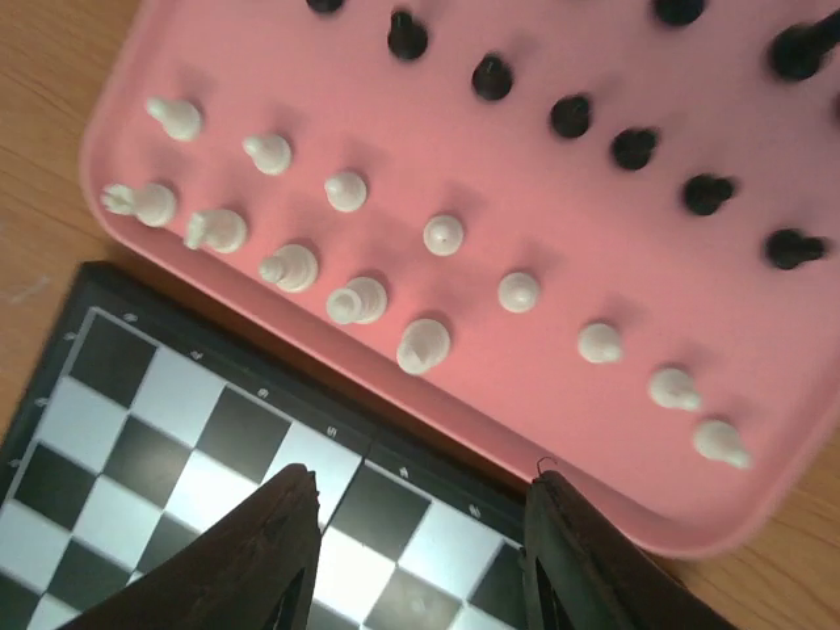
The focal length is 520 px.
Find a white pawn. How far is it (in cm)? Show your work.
Pixel: (181, 121)
Edges: (158, 97), (197, 136)
Size in the image = √((197 - 158)² + (136 - 97)²) = 55 px
Real size ≈ 2.1 cm
Distance = focal length × real size / size in the image = 520 × 2.1 / 55 = 19.9 cm
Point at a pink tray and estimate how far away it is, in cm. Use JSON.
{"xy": [613, 248], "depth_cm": 20.1}
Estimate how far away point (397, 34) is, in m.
0.19
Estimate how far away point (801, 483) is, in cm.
20.6
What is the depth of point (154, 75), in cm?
21.2
